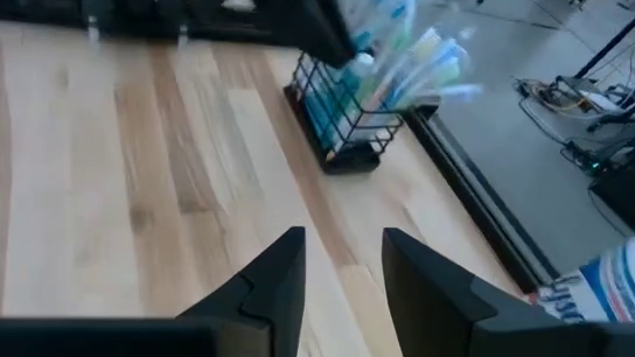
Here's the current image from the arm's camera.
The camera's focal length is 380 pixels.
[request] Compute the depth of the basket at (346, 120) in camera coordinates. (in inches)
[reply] ~16.6 in.
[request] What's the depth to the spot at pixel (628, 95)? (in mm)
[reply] ~3248 mm.
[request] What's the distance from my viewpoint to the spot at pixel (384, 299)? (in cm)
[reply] ~37.5 cm.
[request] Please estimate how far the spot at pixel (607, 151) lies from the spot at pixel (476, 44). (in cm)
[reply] ~142.5 cm.
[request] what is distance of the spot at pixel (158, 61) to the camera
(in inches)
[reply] ~18.7 in.
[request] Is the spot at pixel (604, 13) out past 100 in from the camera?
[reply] Yes.
